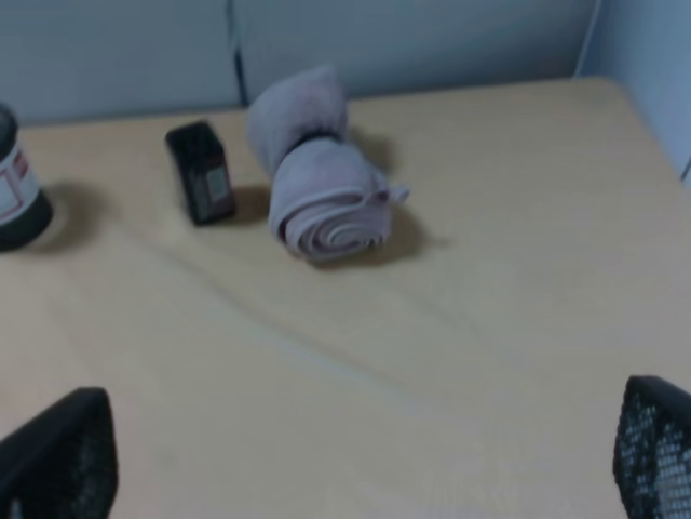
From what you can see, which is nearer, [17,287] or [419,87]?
[17,287]

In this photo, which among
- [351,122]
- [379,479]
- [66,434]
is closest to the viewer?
[66,434]

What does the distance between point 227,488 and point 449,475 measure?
0.147 meters

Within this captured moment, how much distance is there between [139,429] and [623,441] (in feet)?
1.343

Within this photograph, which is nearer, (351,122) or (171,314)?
(171,314)

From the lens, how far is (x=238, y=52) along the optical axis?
67.7cm

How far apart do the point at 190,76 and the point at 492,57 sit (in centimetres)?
32.9

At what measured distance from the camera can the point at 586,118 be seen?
2.255 ft

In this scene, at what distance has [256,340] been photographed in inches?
20.09

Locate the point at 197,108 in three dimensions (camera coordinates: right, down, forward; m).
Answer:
(-0.164, -0.164, 0.717)

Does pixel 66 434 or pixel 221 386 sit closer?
pixel 66 434

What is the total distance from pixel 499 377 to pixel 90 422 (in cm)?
42.2

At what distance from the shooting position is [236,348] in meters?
0.505

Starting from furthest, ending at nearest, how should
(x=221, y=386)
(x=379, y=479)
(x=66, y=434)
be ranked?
(x=221, y=386)
(x=379, y=479)
(x=66, y=434)

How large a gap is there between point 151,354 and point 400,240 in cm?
22.7

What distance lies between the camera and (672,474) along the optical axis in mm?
96

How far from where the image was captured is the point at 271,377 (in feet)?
1.604

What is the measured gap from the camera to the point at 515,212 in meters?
0.600

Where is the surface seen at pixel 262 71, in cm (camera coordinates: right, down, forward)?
(-9.0, -19.8, 69.7)

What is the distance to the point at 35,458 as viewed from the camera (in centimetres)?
8.5

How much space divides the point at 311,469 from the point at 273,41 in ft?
1.422

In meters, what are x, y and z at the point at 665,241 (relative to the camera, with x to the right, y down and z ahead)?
(0.276, -0.016, 0.576)

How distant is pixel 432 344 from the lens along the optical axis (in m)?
0.508
